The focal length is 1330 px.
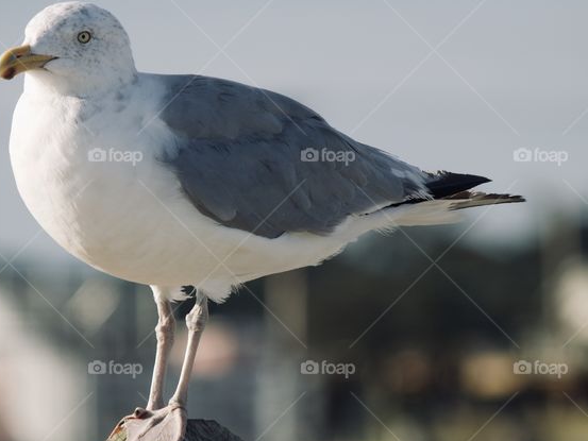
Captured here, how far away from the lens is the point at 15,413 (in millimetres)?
28186

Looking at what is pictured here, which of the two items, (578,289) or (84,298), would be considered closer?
(84,298)

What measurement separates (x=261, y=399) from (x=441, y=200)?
1995 centimetres

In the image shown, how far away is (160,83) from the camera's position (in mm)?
5105

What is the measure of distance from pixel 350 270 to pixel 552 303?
946cm

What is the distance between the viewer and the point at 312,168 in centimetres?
569

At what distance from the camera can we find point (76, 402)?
23888 millimetres

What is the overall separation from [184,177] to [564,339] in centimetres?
2937

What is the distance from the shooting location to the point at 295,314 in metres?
39.5

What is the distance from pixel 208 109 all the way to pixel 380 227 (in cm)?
115

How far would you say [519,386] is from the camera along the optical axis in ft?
112

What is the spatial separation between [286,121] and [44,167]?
4.13ft

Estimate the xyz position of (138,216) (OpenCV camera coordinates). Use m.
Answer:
(-0.55, -0.02, 4.75)

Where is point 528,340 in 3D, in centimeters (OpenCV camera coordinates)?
(621, 317, 3531)

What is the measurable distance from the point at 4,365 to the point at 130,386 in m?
9.80

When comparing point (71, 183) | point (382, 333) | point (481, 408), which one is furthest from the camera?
point (382, 333)

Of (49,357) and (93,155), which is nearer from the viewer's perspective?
(93,155)

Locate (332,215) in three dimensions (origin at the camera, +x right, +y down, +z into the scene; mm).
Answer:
(162, -23, 5657)

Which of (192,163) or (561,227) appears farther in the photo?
(561,227)

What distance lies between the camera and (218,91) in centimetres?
532

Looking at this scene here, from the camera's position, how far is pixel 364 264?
4636 cm

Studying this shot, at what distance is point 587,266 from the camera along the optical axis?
38197 mm

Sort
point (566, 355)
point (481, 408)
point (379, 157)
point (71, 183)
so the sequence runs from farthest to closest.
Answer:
point (481, 408)
point (566, 355)
point (379, 157)
point (71, 183)
